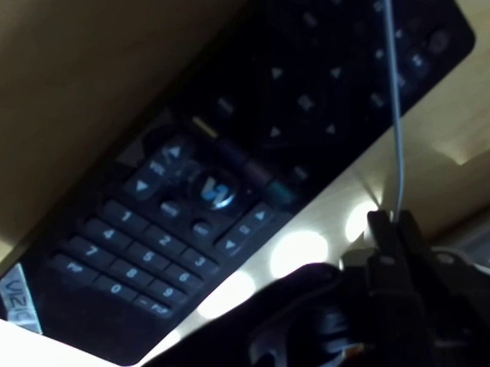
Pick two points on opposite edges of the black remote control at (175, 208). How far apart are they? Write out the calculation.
Physical size ≈ 14.2 cm
Endpoints: (48, 336), (382, 3)
Apparent size = √((382 - 48)² + (336 - 3)²) = 472 px
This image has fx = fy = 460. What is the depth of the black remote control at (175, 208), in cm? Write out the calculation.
Distance = focal length × physical size / apparent size = 460 × 14.2 / 472 = 13.8 cm
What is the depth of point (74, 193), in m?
0.136
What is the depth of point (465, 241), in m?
0.201
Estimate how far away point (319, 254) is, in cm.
19.7
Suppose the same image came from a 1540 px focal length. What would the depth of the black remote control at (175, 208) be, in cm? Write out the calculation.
Distance = focal length × physical size / apparent size = 1540 × 14.2 / 472 = 46.3 cm
